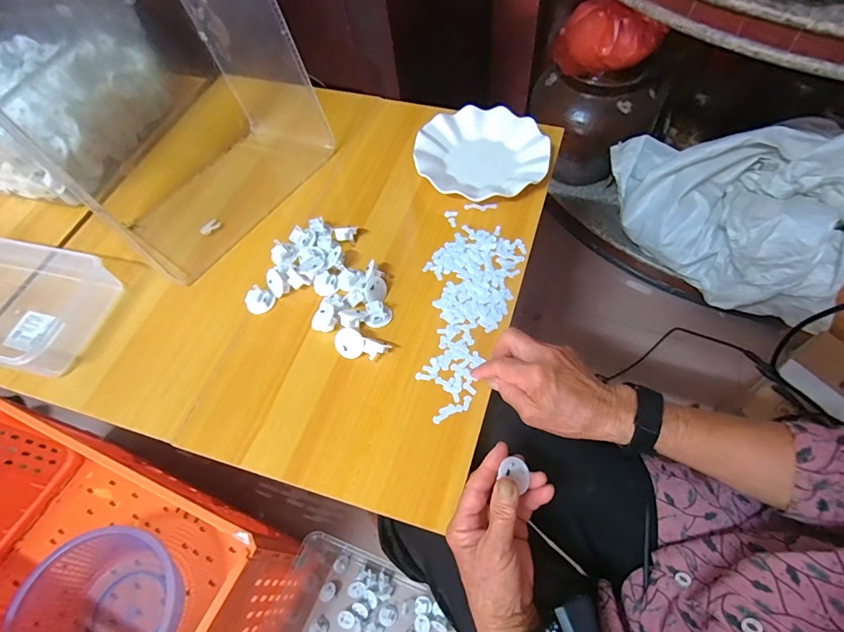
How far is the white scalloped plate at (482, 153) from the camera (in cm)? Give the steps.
Opposite edges: (412, 151), (551, 151)
Physical size ≈ 19.9 cm
Size in the image = 551 - 412 = 139 px
Focal length ≈ 430 px
Depth = focal length * physical size / size in the image = 430 * 19.9 / 139 = 61.6 cm
